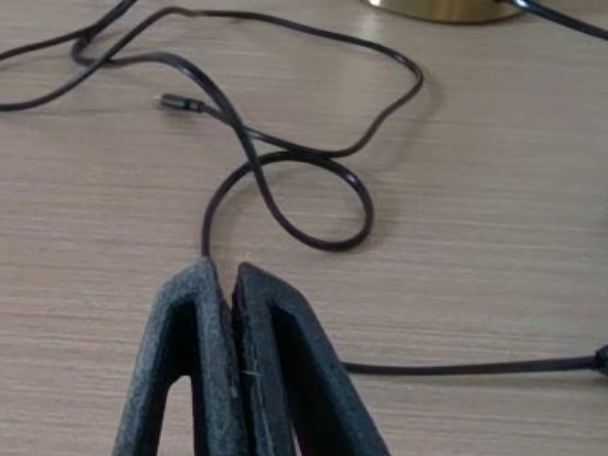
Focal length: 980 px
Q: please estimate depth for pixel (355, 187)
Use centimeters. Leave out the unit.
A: 43.3
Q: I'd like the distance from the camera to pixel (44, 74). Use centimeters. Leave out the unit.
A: 47.9
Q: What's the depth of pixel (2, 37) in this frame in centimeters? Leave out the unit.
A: 50.0
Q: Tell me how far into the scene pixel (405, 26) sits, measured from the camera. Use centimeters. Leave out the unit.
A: 55.0
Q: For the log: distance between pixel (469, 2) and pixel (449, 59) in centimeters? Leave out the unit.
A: 3.7
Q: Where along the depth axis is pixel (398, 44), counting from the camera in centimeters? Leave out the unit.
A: 53.6
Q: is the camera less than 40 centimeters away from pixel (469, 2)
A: no
